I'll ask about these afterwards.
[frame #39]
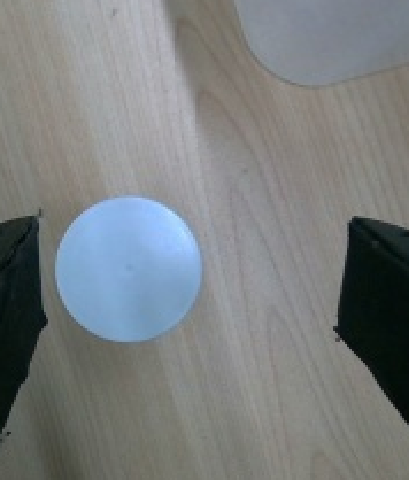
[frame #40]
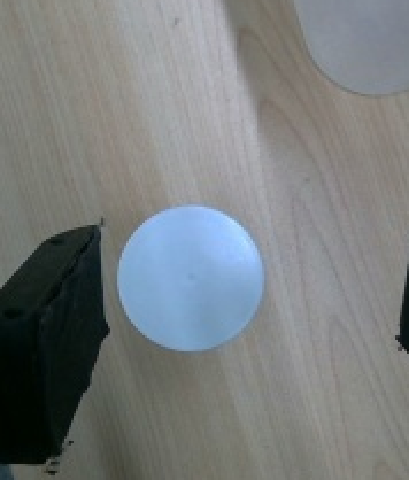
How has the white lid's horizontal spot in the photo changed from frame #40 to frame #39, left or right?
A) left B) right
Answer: A
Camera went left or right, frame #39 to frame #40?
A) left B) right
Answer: A
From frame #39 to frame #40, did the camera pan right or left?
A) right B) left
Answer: B
